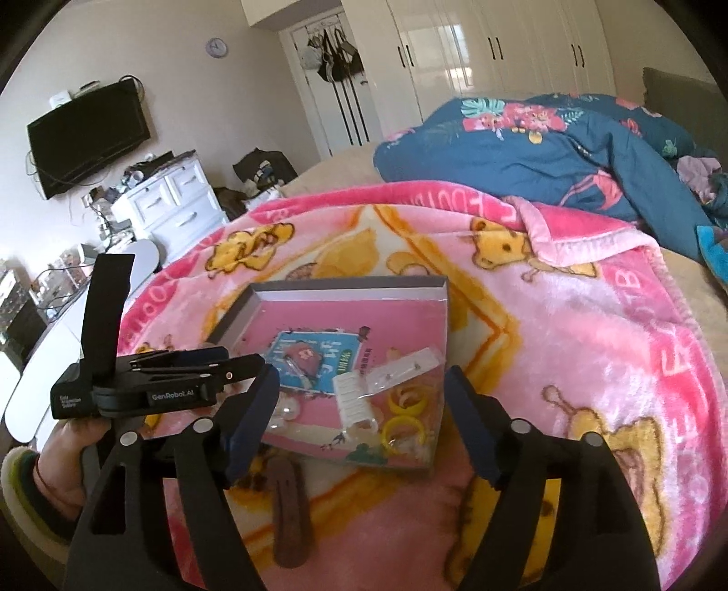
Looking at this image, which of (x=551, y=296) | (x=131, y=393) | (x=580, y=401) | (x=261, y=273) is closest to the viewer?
(x=131, y=393)

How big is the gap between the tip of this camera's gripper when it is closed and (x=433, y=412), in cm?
13.1

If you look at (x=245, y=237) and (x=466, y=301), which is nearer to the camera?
(x=466, y=301)

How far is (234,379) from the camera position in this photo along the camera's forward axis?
18.4 centimetres

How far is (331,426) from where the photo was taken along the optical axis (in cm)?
25.2

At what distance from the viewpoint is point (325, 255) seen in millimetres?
512

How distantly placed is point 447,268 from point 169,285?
58.4 centimetres

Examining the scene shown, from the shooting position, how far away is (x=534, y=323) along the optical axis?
27.3 centimetres

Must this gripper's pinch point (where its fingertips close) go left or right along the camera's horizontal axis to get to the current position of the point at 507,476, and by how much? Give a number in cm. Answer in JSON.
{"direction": "right", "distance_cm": 4.0}

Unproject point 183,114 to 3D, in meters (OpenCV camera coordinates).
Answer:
(-1.311, -1.359, 1.395)

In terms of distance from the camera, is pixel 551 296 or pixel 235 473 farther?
pixel 551 296

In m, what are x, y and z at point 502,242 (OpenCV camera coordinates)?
(0.215, -0.087, 0.385)

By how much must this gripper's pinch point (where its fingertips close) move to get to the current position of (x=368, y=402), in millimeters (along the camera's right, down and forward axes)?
(4, 49, 91)

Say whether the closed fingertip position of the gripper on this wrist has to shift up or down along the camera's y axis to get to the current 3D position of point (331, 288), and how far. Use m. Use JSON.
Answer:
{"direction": "up", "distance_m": 0.051}

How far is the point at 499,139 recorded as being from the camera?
0.412 meters

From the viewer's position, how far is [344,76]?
2396mm

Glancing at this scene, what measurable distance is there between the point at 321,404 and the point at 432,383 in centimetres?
11.6

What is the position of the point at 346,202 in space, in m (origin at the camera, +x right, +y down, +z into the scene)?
(-0.037, -0.231, 0.641)

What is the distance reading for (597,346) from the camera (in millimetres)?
217

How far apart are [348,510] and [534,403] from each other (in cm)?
19.0

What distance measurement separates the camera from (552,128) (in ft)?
1.140

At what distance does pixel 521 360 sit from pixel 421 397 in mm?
114

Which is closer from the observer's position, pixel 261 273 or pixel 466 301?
pixel 466 301

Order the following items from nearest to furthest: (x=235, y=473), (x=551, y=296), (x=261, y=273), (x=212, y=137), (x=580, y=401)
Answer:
(x=235, y=473)
(x=580, y=401)
(x=551, y=296)
(x=261, y=273)
(x=212, y=137)

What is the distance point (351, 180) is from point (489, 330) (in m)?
0.822

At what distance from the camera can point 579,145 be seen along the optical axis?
340 millimetres
